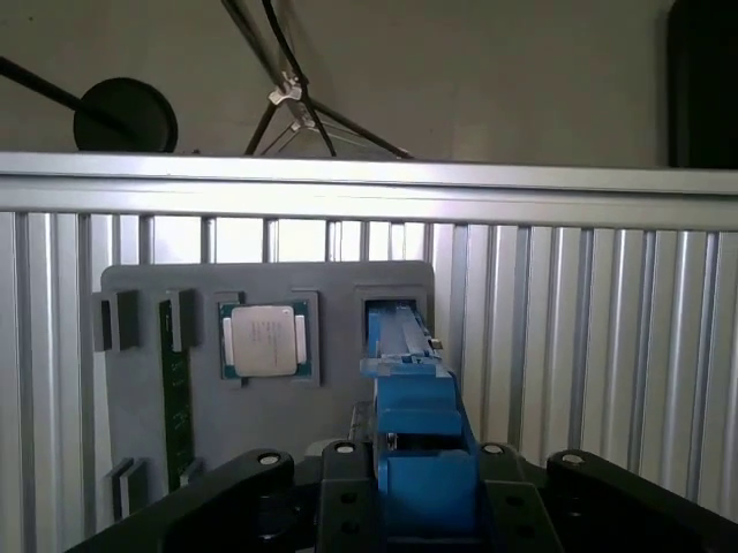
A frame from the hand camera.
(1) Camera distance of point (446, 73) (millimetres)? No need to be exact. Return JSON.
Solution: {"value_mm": 1083}
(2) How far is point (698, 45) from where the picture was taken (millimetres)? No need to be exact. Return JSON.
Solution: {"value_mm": 1009}
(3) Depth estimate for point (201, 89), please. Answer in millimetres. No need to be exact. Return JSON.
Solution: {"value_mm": 1089}
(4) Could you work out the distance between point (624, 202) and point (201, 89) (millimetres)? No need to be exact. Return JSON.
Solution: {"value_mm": 1064}
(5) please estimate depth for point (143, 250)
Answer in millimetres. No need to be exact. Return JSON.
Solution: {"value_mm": 286}
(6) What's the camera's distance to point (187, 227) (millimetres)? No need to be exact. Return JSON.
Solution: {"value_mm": 285}
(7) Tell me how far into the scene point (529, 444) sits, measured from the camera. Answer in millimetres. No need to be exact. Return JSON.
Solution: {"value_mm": 293}
